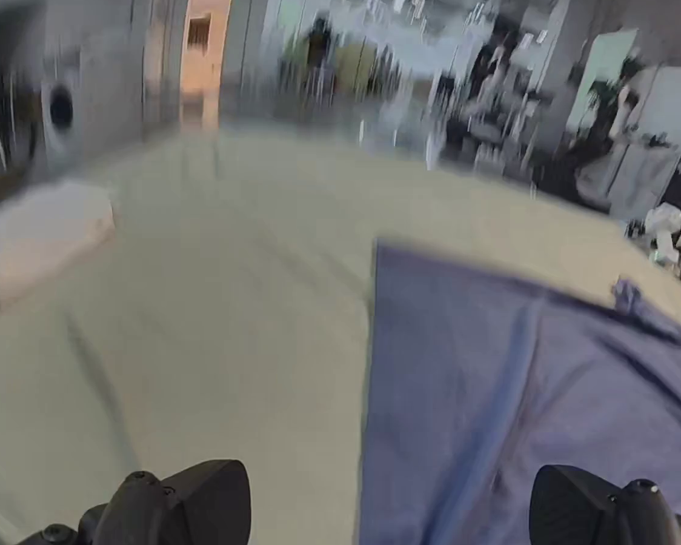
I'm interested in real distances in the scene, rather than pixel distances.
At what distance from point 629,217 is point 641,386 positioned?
3107mm

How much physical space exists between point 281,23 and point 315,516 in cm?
724.6

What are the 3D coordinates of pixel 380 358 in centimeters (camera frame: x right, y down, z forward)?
(3.8, 8.3, 32.4)

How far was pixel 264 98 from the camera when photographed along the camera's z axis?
532.8cm

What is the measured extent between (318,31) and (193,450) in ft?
22.938

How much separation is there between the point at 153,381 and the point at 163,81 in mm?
7931

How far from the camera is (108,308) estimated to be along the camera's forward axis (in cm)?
33.9

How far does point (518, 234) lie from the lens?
64.4cm

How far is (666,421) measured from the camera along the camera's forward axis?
26.4 centimetres

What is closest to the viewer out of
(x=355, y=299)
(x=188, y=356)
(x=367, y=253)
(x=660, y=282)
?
(x=188, y=356)

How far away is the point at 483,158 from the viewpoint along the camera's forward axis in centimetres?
325.8

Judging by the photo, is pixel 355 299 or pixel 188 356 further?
pixel 355 299

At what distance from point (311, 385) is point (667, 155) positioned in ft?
10.822

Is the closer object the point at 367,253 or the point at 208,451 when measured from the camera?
the point at 208,451

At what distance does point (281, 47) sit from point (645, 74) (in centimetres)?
585.7

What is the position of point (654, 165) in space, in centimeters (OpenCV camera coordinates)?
(264.4, -106.0, 204.6)

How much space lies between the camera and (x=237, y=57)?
5.748 meters

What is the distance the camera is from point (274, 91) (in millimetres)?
6079

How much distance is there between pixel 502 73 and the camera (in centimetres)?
322.3

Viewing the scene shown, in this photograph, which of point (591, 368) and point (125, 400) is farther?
point (591, 368)

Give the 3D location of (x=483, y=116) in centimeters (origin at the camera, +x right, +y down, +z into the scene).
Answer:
(167.9, -199.8, 376.4)

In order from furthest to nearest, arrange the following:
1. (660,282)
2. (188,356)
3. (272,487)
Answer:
(660,282)
(188,356)
(272,487)

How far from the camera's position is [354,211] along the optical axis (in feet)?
1.946
